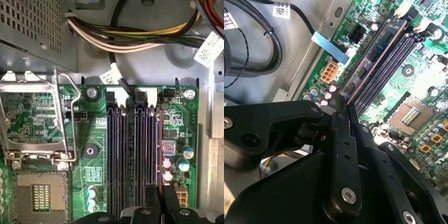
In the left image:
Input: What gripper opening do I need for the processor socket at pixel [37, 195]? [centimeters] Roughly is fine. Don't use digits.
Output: four centimetres
